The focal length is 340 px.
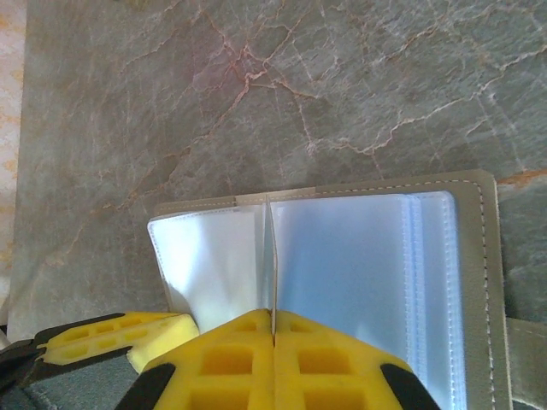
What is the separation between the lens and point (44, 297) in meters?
0.35

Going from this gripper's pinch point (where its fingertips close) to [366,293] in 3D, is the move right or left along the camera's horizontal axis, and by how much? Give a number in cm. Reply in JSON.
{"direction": "right", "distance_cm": 3.0}

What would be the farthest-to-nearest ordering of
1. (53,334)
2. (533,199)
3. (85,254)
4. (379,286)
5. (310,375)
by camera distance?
(85,254)
(53,334)
(379,286)
(533,199)
(310,375)

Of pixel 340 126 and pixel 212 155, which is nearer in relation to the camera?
pixel 340 126

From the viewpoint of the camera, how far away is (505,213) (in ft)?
0.30

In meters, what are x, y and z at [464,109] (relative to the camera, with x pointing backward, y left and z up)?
(-0.100, -0.057, 0.028)

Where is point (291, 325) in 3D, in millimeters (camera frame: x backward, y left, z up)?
(-82, -3, -30)

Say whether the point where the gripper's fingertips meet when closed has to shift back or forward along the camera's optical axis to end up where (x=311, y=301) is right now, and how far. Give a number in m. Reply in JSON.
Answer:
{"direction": "forward", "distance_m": 0.033}

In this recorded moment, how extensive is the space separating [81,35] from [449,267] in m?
0.37

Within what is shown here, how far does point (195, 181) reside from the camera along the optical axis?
18.6cm

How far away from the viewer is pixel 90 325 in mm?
164

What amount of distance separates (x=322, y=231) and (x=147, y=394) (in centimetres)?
8.2

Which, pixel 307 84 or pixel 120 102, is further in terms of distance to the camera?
pixel 120 102

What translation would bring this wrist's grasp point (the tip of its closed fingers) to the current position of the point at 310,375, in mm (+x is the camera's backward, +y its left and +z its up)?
(32, -6, 3)

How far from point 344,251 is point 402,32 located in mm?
78

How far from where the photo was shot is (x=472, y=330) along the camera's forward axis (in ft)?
0.31

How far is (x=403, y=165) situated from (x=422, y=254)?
0.098ft

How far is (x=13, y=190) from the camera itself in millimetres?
519

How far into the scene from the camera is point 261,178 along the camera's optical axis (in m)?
0.15

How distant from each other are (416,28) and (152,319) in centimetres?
17.0

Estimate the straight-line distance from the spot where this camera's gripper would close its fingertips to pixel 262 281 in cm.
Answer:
5.1

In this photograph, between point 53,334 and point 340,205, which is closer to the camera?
point 340,205

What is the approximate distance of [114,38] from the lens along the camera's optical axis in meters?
0.26

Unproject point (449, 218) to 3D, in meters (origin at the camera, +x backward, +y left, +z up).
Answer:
(-0.098, -0.051, -0.005)

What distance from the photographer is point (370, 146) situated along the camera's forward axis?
0.12 meters

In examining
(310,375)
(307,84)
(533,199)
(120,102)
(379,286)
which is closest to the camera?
(310,375)

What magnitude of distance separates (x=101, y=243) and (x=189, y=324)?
5.53 inches
